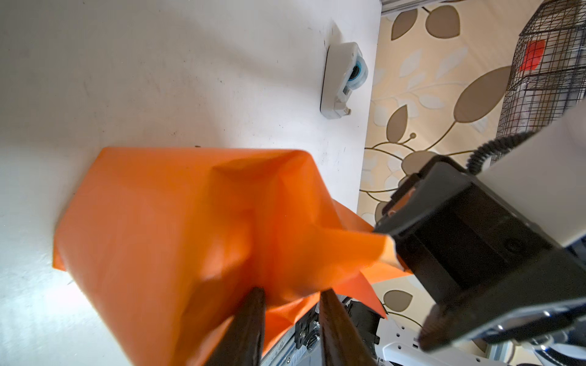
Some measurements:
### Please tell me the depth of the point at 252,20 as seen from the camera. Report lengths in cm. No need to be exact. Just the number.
23

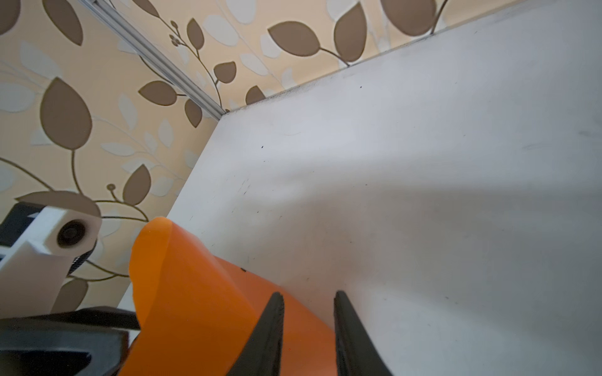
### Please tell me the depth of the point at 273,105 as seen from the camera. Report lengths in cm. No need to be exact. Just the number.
54

